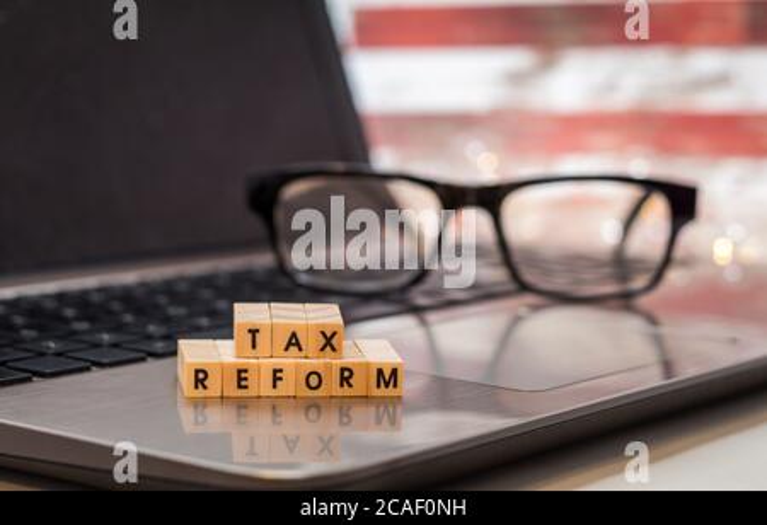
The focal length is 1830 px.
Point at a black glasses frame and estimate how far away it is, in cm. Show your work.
Location: (472, 198)
Endpoints: (247, 201), (680, 229)
Apparent size = √((680 - 247)² + (229 - 201)²) = 434 px
Real size ≈ 13.8 cm
Depth = focal length × real size / apparent size = 1830 × 13.8 / 434 = 58.2 cm
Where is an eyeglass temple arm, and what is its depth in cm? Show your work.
Location: (631, 222)
Endpoints: (616, 258), (646, 190)
Apparent size = √((646 - 616)² + (258 - 190)²) = 74 px
Real size ≈ 2.6 cm
Depth = focal length × real size / apparent size = 1830 × 2.6 / 74 = 64.3 cm
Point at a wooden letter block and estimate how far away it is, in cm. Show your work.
Location: (253, 329)
Endpoints: (249, 304), (254, 357)
Apparent size = √((254 - 249)² + (357 - 304)²) = 53 px
Real size ≈ 1.2 cm
Depth = focal length × real size / apparent size = 1830 × 1.2 / 53 = 41.4 cm
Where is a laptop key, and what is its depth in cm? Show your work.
Location: (50, 367)
Endpoints: (7, 365), (89, 367)
Apparent size = √((89 - 7)² + (367 - 365)²) = 82 px
Real size ≈ 1.9 cm
Depth = focal length × real size / apparent size = 1830 × 1.9 / 82 = 42.4 cm
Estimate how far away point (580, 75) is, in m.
0.864
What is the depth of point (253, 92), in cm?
67.4
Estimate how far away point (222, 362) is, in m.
0.408
